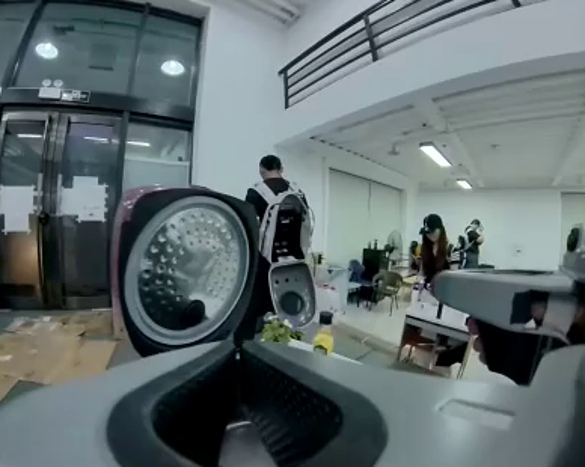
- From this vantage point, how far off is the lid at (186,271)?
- Close to 0.301 meters.
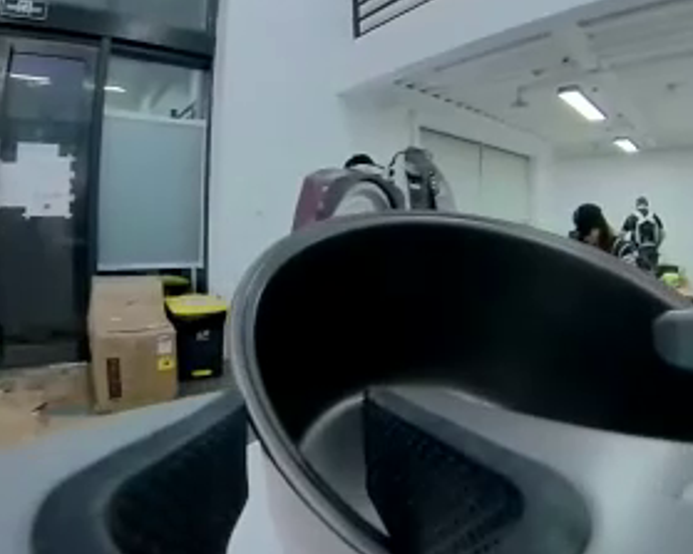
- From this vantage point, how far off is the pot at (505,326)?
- Close to 0.187 meters.
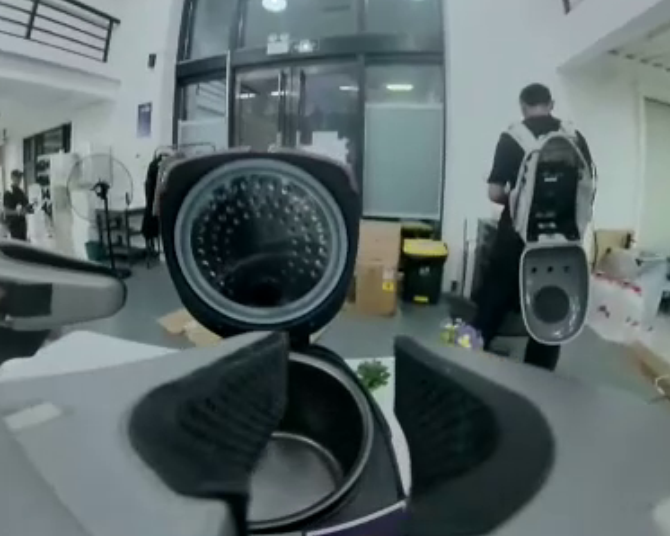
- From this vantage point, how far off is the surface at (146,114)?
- Close to 2.789 meters.
